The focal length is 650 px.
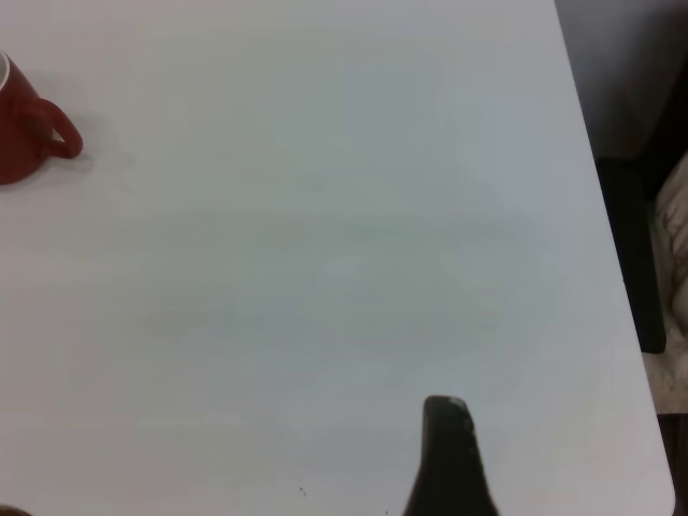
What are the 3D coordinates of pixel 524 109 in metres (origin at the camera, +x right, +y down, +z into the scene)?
(0.173, -0.144, 0.611)

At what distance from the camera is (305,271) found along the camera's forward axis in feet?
1.739

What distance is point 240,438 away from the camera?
467 mm

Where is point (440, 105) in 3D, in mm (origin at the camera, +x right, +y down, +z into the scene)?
(95, -148, 613)

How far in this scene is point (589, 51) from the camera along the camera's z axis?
103.9cm

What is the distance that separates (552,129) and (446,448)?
547mm

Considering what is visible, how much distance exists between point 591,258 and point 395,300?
0.544 ft

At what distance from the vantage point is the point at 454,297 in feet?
1.704

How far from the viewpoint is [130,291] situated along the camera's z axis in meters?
0.522

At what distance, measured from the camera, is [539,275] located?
1.735 ft

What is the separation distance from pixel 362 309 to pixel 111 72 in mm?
344

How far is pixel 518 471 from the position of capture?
456mm

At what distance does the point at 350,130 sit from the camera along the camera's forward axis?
599 millimetres

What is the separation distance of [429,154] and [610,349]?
8.78 inches

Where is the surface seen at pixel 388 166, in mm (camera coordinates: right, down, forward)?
(45, -87, 581)

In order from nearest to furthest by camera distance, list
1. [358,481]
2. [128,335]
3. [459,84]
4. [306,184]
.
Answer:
[358,481] < [128,335] < [306,184] < [459,84]

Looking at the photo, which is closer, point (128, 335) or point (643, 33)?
point (128, 335)

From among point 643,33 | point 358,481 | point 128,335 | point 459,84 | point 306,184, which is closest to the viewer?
point 358,481

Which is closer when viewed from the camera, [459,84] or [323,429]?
[323,429]

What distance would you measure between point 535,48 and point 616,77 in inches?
19.98

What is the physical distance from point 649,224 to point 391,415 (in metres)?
0.547

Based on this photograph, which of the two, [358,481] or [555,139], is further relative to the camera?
[555,139]

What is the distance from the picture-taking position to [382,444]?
1.524 ft
